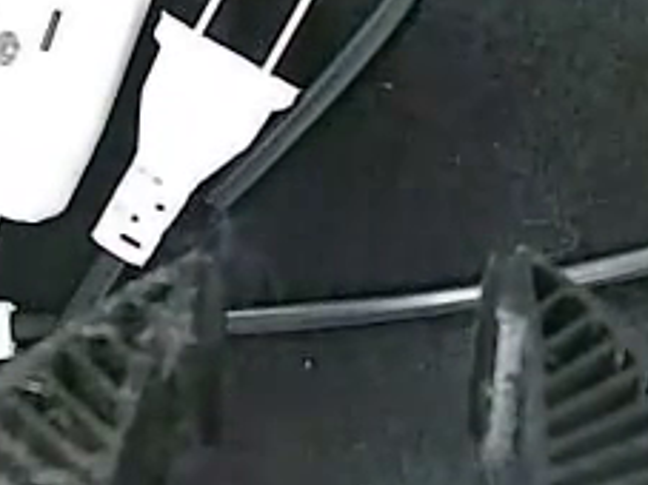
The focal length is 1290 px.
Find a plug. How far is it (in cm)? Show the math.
Location: (204, 106)
Endpoints: (152, 70), (241, 150)
Size in pixels = √((241 - 152)² + (150 - 70)²) = 120 px
Actual size ≈ 1.9 cm
Distance from the camera = focal length × actual size / size in pixels = 1290 × 1.9 / 120 = 20.4 cm
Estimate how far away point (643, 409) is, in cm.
10.4
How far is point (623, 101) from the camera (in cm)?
20.4
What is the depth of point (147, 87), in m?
0.203
